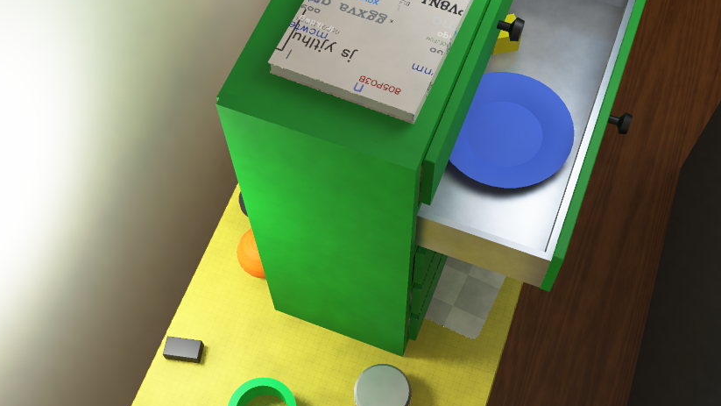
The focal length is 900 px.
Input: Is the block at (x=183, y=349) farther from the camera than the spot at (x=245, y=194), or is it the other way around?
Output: The block at (x=183, y=349)
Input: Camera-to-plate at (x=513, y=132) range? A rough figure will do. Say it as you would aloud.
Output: One hundred fourteen centimetres
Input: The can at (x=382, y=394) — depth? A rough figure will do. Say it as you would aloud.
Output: One hundred thirty-two centimetres
